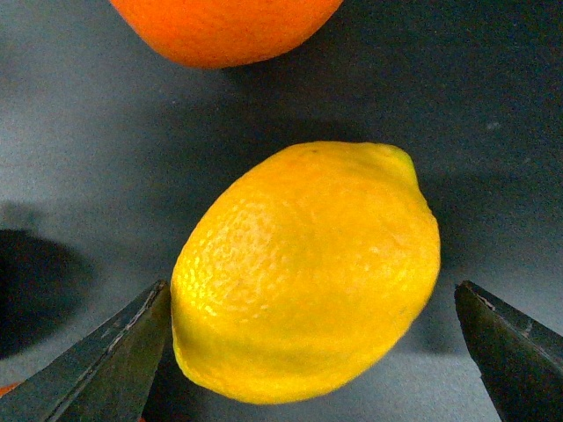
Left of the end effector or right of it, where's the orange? I'd say left.
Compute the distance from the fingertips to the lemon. Distance is 2.5cm.
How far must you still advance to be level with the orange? Looks like 2.6cm.
